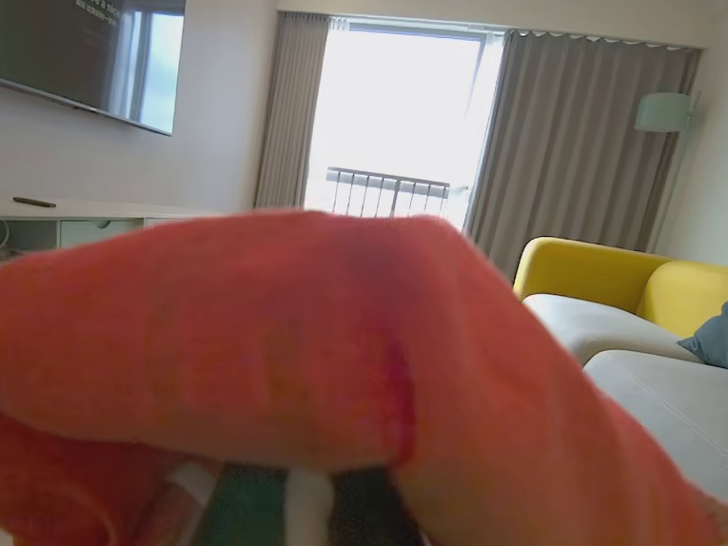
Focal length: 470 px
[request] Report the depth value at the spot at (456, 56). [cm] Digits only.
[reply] 333
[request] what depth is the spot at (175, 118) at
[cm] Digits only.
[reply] 228
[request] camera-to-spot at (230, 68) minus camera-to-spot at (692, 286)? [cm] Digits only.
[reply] 73
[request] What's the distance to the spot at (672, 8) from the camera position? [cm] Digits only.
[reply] 296
